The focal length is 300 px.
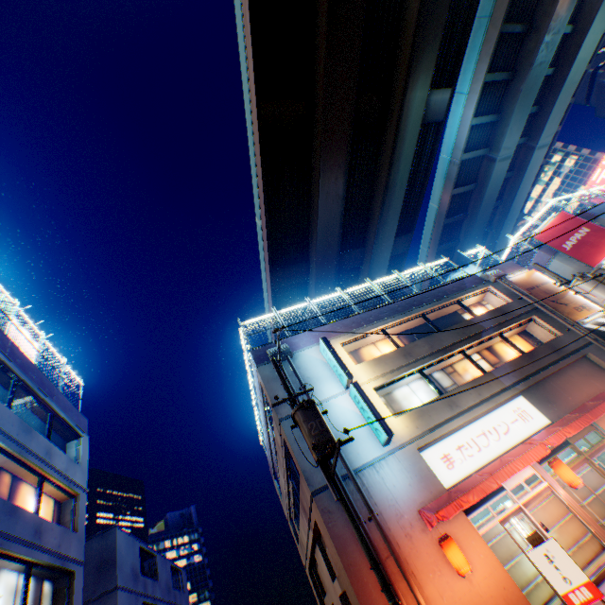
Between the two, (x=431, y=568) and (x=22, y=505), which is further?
(x=22, y=505)

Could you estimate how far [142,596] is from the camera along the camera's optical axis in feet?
61.0

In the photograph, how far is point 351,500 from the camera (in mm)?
10141

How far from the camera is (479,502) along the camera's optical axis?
10.6 metres

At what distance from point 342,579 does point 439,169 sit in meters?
34.7

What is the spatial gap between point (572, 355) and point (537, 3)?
89.7ft

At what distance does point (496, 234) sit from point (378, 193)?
20596 mm

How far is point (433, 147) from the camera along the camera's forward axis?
29188mm

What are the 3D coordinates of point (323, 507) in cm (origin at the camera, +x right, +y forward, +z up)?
(72, 1030, -697)

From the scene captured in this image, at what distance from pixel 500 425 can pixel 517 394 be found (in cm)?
217

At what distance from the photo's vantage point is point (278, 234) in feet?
90.3

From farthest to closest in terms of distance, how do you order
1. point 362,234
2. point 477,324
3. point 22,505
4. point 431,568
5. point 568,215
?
point 362,234
point 568,215
point 477,324
point 22,505
point 431,568

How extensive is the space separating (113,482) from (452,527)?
270 feet

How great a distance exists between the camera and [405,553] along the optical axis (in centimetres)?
941

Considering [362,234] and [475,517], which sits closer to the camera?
[475,517]

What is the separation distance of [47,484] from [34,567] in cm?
300

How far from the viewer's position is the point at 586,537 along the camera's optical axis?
1085cm

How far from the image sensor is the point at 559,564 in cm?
739

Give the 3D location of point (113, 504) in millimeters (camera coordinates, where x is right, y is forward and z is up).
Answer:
(-40562, 65062, -43409)

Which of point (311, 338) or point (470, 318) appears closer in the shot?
point (311, 338)

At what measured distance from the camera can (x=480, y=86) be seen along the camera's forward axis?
25.5 metres

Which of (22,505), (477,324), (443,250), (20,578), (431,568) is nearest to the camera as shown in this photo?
(431,568)

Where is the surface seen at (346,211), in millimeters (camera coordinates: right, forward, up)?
(4221, 29047, 8759)
